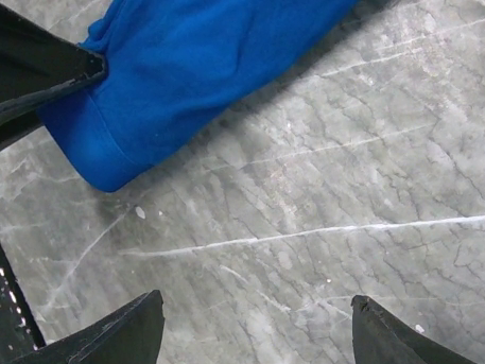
Query: Sighting down the gripper, is the underwear near [185, 70] within 0.6 in of that line? Reply YES or NO.
Result: NO
Query: How far does the hand need to go straight ahead to be even with the underwear near [185, 70]? I need it in inches. Leave out the unit.
Result: 5.1
